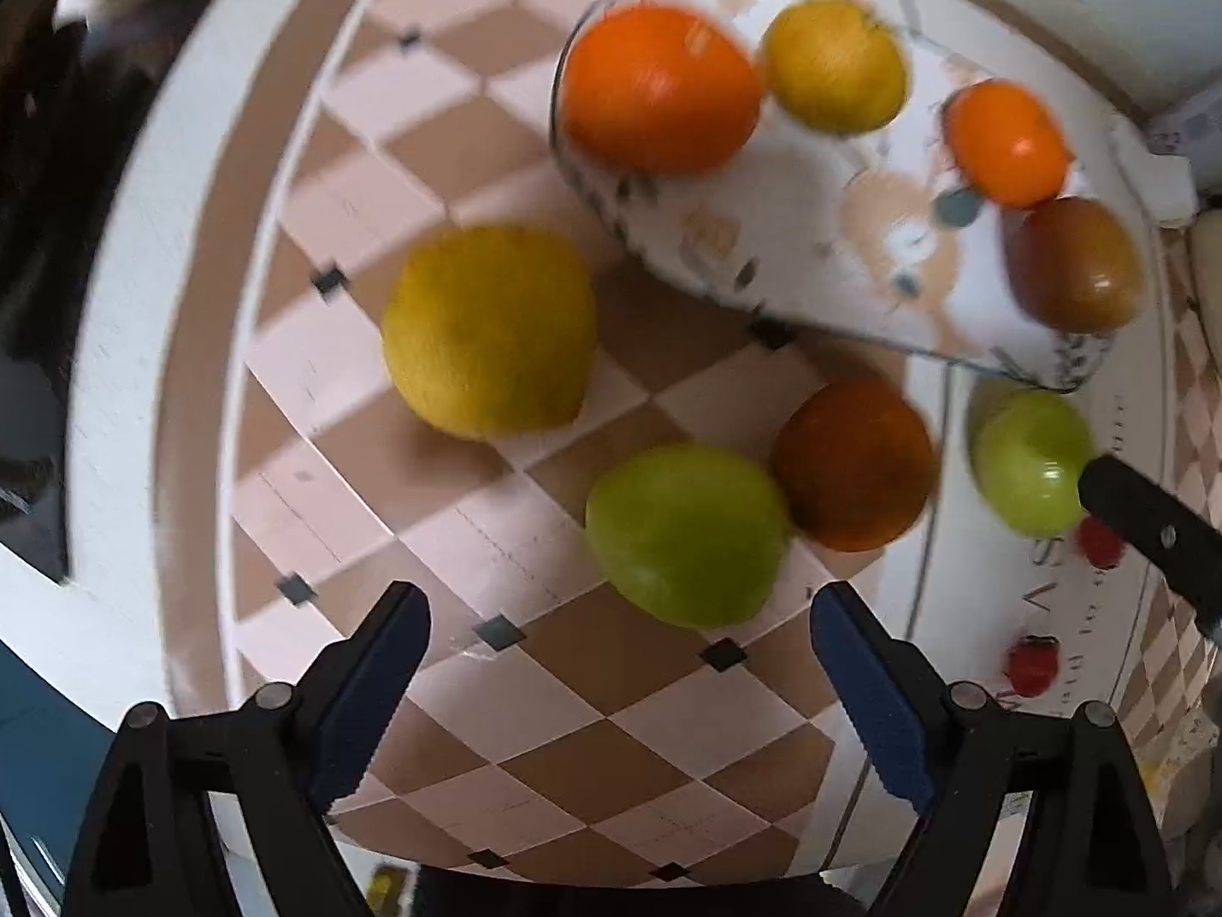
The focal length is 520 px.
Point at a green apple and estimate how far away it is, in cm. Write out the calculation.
Position in the image: (686, 527)
Opposite edges: (588, 497), (779, 566)
Apparent size = sqrt((779 - 588)^2 + (566 - 497)^2) = 203 px
Actual size: about 5.6 cm
Depth = focal length * actual size / apparent size = 520 * 5.6 / 203 = 14.3 cm
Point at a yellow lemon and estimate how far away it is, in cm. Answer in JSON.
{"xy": [491, 329], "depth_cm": 11.7}
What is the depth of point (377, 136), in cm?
16.9
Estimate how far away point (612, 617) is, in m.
0.176
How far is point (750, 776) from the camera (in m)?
0.180
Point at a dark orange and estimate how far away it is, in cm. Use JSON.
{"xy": [657, 91], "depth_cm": 12.0}
